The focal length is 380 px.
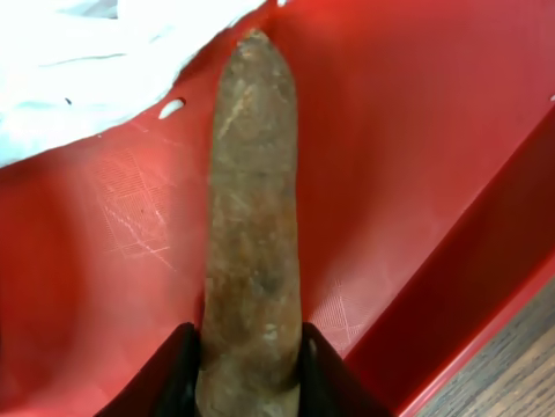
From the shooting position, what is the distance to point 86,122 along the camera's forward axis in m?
0.07

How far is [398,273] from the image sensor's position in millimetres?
98

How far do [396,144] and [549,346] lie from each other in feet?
0.25

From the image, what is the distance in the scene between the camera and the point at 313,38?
0.07 m

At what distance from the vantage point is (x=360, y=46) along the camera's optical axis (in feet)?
0.25

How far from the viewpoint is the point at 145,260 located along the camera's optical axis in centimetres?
9.4

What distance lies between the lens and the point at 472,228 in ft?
0.30

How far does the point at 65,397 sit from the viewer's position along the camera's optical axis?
0.11 metres

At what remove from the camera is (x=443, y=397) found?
0.12 metres

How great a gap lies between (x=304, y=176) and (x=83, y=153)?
0.05 metres

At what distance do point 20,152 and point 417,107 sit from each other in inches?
3.36

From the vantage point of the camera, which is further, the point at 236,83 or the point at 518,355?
the point at 518,355

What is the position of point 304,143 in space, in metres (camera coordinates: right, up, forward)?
(0.006, 0.014, 0.081)

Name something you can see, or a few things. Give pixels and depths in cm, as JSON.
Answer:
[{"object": "crumpled white tissue", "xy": [17, 80], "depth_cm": 6.6}]

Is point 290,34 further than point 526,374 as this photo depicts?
No

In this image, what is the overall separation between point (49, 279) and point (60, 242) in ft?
0.04

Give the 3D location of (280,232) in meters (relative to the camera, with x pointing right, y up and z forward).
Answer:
(0.000, -0.005, 0.072)
